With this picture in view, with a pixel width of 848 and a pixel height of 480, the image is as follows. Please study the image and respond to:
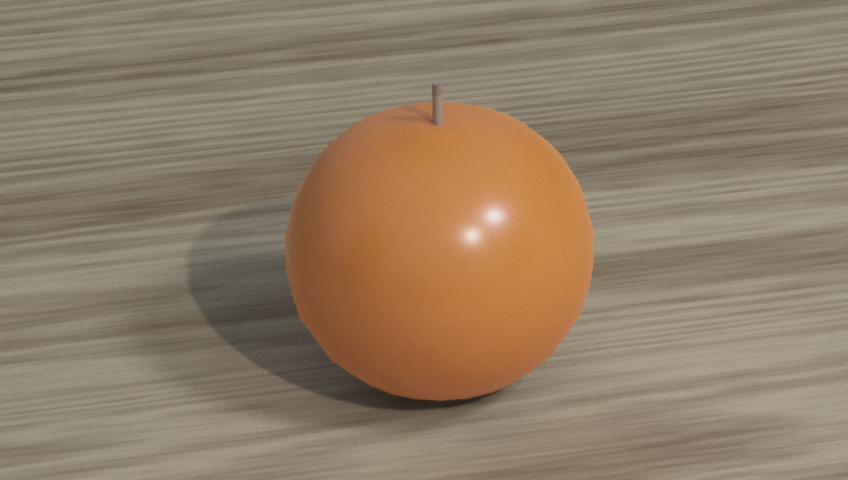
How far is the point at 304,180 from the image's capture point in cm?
67.6

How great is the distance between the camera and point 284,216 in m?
0.76

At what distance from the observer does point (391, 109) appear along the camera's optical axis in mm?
680

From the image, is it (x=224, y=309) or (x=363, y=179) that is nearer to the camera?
(x=363, y=179)

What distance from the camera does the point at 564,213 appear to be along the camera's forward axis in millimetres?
662

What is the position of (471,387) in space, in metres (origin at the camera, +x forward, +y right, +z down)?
(0.666, 0.011, 0.033)

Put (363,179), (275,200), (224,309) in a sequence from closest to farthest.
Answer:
(363,179)
(224,309)
(275,200)

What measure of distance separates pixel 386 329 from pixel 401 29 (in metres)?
0.22

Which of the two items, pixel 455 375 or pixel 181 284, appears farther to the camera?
pixel 181 284

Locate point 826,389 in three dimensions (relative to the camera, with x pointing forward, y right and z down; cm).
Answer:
(68.8, 9.3, 3.5)

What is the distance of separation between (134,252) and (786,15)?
0.737 feet

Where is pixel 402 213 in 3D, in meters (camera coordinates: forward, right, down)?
(0.649, -0.005, -0.006)

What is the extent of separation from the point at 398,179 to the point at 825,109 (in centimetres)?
19.9

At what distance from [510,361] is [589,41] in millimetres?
210

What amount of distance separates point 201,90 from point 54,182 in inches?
2.52

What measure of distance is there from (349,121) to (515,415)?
15.4 cm

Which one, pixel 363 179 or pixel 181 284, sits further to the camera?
pixel 181 284

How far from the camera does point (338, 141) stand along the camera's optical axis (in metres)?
0.67

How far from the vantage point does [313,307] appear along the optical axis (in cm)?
66.5

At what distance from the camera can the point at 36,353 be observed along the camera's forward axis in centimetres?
70.6

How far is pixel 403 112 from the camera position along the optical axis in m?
0.67

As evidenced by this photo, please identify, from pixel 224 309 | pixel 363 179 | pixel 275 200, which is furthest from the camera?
pixel 275 200

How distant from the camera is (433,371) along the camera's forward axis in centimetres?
65.9
